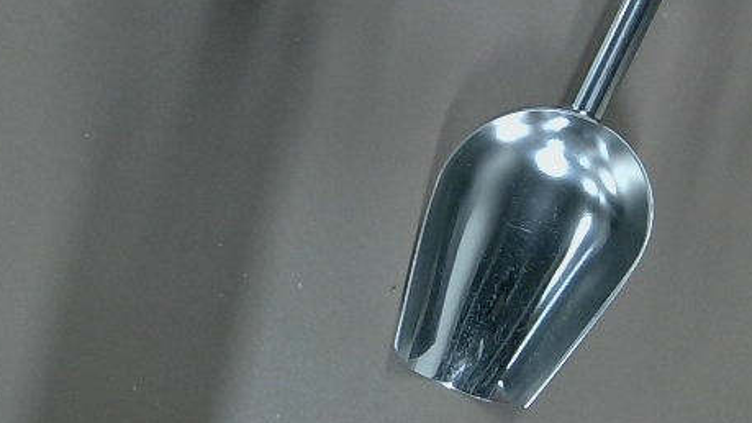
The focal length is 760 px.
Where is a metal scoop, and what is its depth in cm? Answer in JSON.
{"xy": [534, 227], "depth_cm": 34.9}
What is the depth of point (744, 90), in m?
0.38
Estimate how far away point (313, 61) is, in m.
0.37
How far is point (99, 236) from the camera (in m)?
0.36
